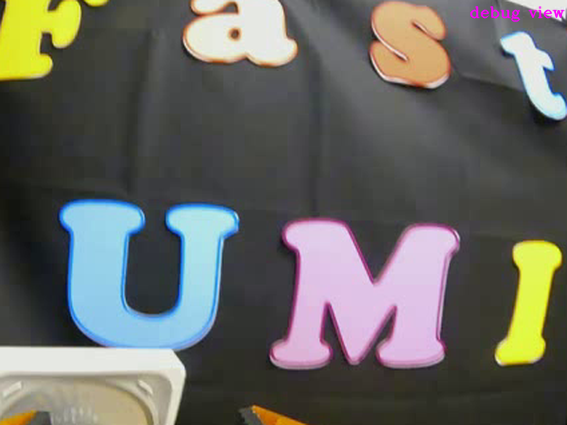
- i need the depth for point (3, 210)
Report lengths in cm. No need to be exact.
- The camera is 67 cm from point (3, 210).
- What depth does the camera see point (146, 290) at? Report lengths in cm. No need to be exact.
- The camera is 71 cm from point (146, 290).
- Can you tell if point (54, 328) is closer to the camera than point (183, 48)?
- Yes.
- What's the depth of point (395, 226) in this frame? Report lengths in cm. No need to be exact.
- Roughly 80 cm.
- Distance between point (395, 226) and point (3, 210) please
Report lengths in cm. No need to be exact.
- Close to 74 cm.
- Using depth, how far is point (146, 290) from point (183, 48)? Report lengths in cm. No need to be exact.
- It comes to 56 cm.
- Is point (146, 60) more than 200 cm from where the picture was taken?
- No.
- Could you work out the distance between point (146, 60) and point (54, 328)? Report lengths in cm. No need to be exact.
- Close to 63 cm.
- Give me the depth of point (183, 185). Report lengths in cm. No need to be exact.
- Roughly 76 cm.
